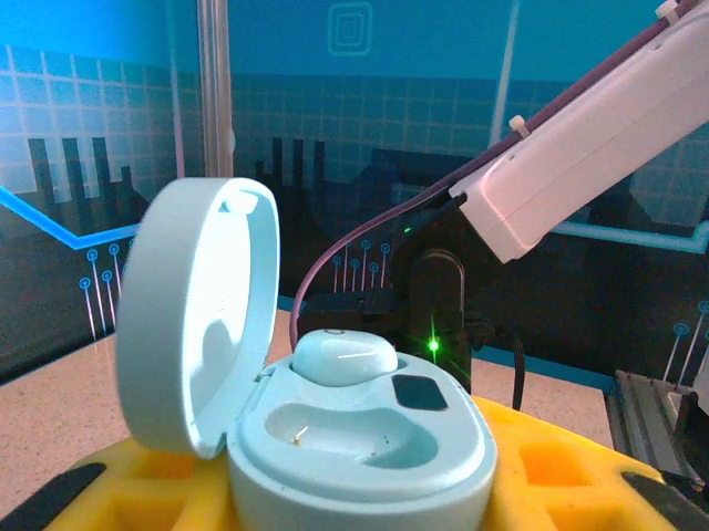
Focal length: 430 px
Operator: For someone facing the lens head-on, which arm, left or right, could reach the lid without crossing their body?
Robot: right
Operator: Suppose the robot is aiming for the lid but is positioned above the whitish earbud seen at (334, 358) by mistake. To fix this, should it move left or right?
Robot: left
